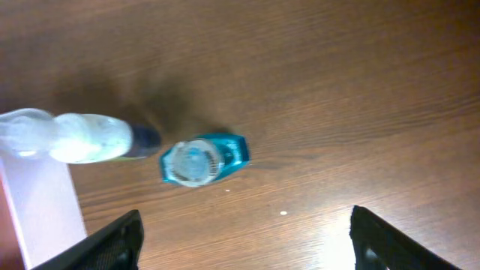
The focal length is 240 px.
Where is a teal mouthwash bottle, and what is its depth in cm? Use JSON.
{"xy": [204, 158], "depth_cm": 15.1}
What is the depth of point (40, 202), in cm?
25.9
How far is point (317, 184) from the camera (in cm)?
32.3
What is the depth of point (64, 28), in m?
0.340
